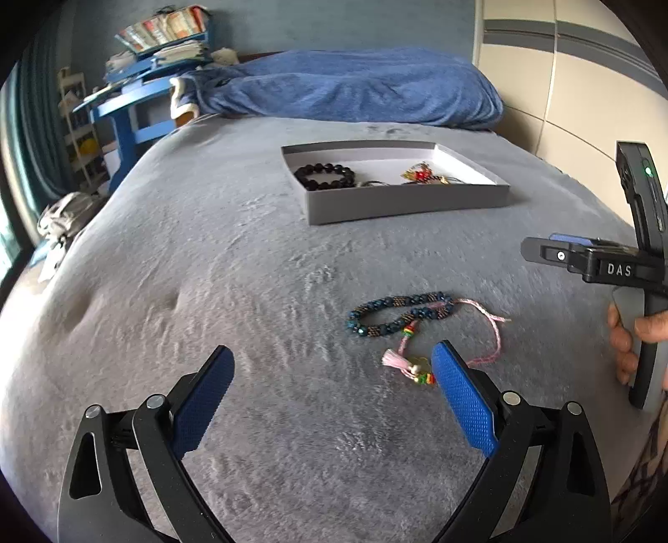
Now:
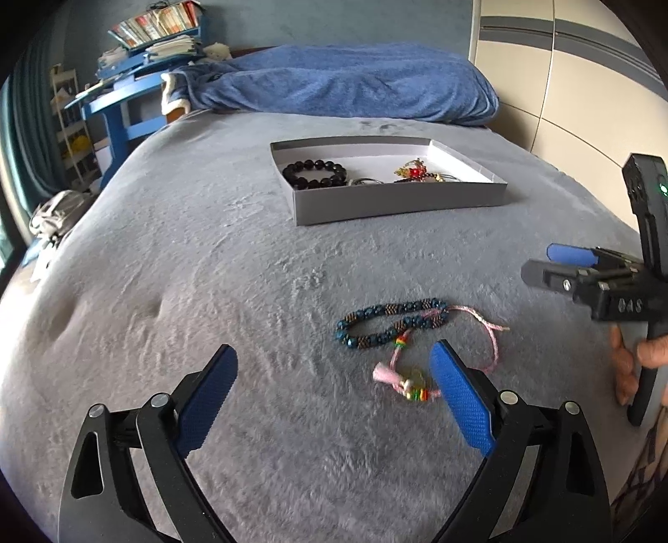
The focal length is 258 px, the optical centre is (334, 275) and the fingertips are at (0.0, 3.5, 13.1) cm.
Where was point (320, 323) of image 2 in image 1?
[332, 314]
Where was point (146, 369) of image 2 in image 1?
[164, 357]
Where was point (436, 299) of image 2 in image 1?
[441, 293]
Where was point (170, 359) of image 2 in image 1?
[188, 348]
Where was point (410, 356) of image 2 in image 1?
[417, 344]
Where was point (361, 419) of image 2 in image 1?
[371, 402]
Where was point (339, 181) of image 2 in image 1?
[348, 183]
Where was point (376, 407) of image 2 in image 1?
[386, 391]
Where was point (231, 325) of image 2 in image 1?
[247, 316]
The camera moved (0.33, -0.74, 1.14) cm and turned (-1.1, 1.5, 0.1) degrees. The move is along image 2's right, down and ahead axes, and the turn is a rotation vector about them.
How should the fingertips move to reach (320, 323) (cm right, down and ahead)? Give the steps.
In image 1: (332, 314)
Lens distortion: small
Without the rotation = (332, 314) rotated by (1.1, -1.5, -0.1) degrees = (325, 309)
Shift in y = 309 - 323 = -14 px
Pixels from centre = 309 - 275 = 34 px
Depth = (focal length · move down - pixels from centre · move ahead) / shift = (258 · (-0.74) - 34 · 1.14) / (-14) = (-190.92 - 38.76) / (-14) = -229.68 / (-14) = 16.4 cm
Right of the camera = (x - centre x) · depth / focal length = (320 - 334) · 16.4 / 258 = -0.9 cm
Down from the camera = (y - centre y) · depth / focal length = (323 - 275) · 16.4 / 258 = 3.1 cm
From the fingertips = (right, down, depth) - fingertips = (-0.9, 3.1, 16.4) - (0.0, 3.5, 13.1) = (-0.9, -0.4, 3.3) cm
Between the fingers? no
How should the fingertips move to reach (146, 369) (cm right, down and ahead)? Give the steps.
In image 1: (164, 357)
Lens distortion: too large to triangulate
Depth by eye ≈ 12.3 cm
Right of the camera ≈ -11.9 cm
Down from the camera ≈ 5.9 cm
From the fingertips = (right, down, depth) - fingertips = (-11.9, 5.9, 12.3) - (0.0, 3.5, 13.1) = (-11.9, 2.4, -0.8) cm
Between the fingers? no
